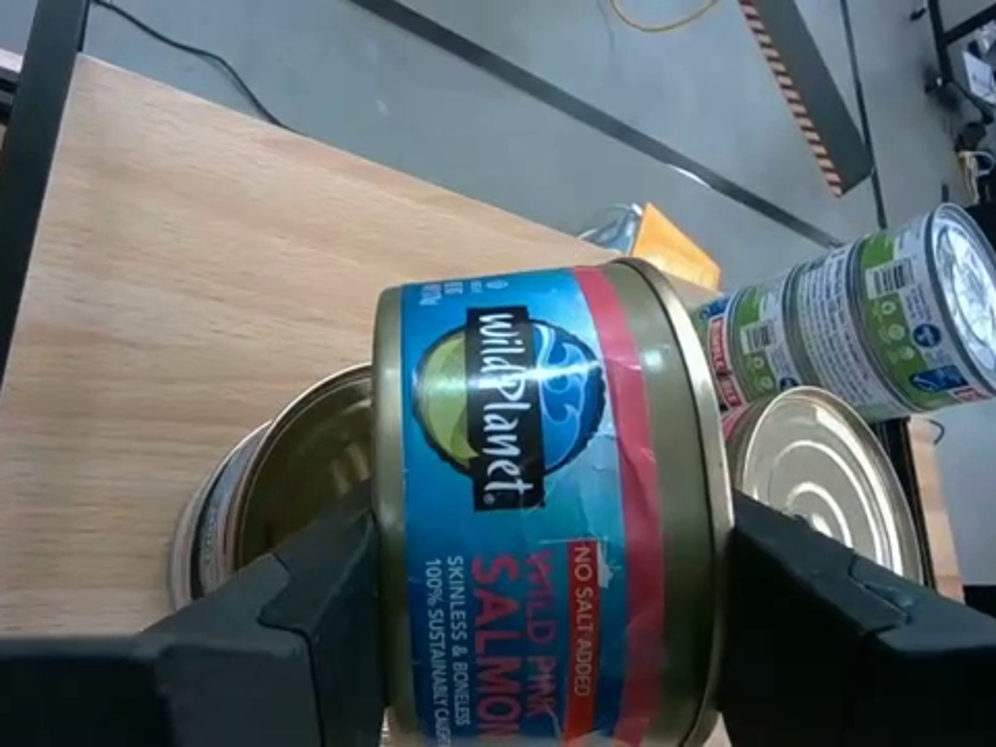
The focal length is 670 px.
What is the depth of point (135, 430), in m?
0.204
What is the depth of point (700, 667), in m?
0.086
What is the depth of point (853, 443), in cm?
19.7
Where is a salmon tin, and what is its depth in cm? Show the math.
Position in the image: (555, 509)
Edges: (376, 503), (729, 500)
Size in the image = √((729 − 376)² + (503 − 500)²) = 353 px
Actual size ≈ 4.4 cm
Distance from the camera = focal length × actual size / size in the image = 670 × 4.4 / 353 = 8.4 cm
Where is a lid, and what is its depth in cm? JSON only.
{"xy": [970, 277], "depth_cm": 28.2}
